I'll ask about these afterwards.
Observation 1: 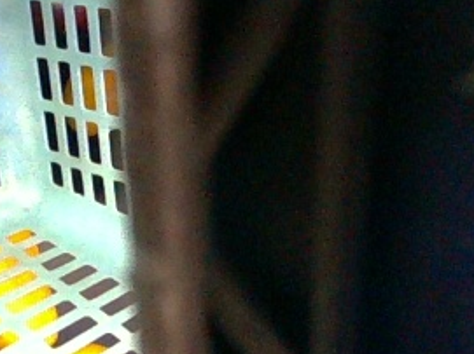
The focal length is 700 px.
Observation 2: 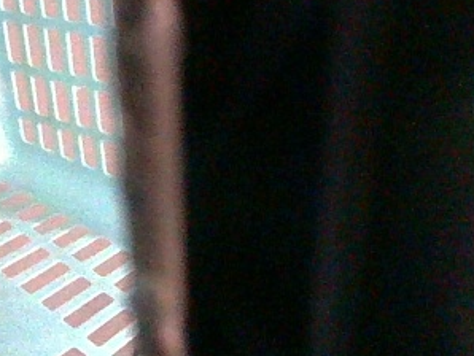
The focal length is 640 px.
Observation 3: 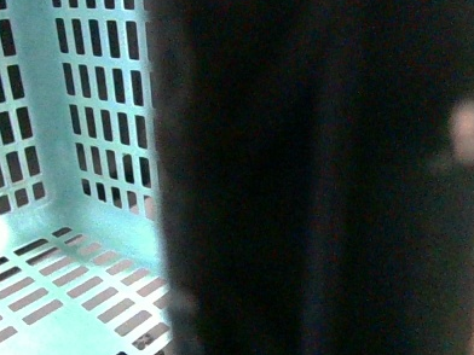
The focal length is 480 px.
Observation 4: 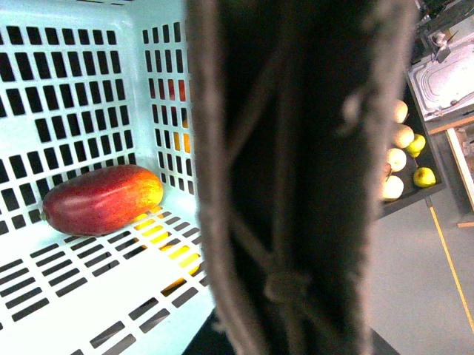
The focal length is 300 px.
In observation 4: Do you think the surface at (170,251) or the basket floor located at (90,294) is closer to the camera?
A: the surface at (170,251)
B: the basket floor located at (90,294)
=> B: the basket floor located at (90,294)
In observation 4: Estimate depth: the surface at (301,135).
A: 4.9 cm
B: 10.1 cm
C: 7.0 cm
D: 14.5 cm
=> C: 7.0 cm
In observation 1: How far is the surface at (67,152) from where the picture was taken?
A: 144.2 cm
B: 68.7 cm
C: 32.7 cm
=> C: 32.7 cm
